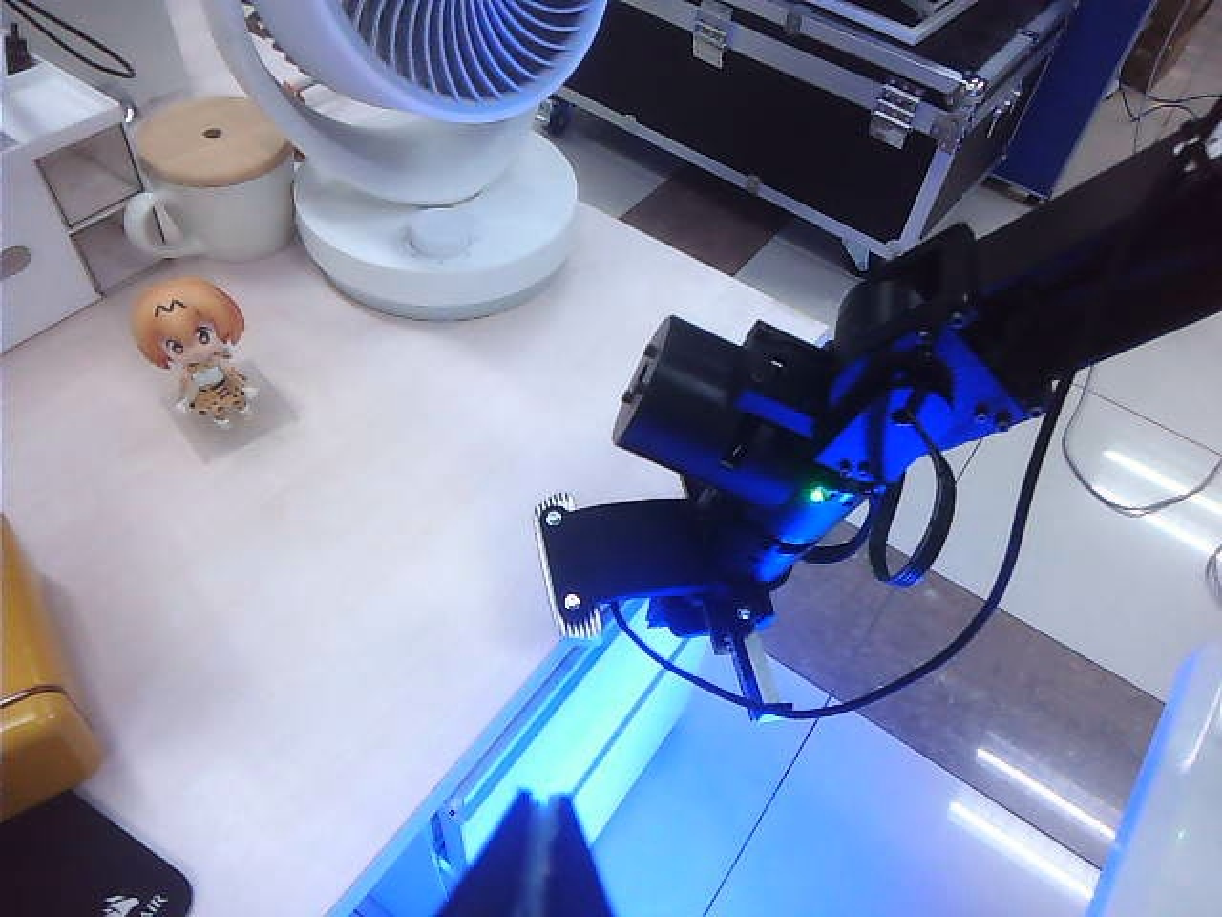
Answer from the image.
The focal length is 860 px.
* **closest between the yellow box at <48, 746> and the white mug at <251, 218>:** The yellow box
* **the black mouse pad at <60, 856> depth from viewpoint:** 39 cm
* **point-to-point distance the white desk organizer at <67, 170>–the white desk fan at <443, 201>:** 23 cm
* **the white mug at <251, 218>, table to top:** 6 cm
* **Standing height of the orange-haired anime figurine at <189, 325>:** 10 cm
